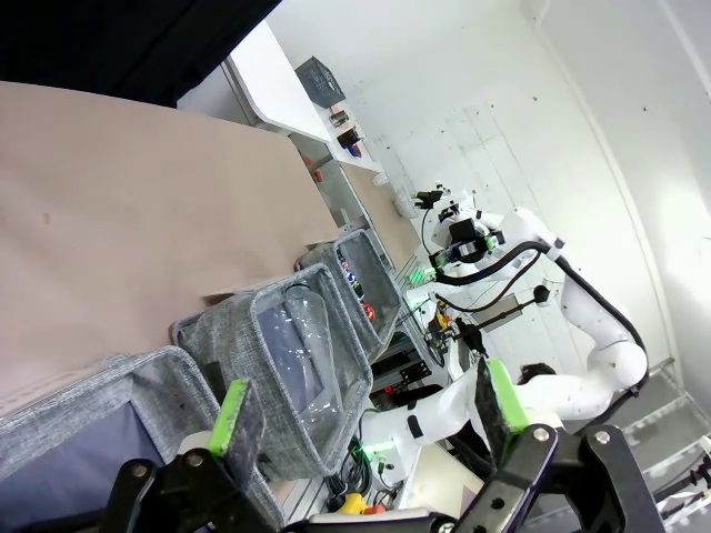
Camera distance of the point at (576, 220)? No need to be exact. approx. 10 ft
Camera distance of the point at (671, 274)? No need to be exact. approx. 8 ft
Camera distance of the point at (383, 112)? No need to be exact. approx. 11 ft
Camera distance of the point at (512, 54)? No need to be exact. approx. 9 ft
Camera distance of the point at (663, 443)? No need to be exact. approx. 7 ft
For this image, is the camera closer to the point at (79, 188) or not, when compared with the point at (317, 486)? yep
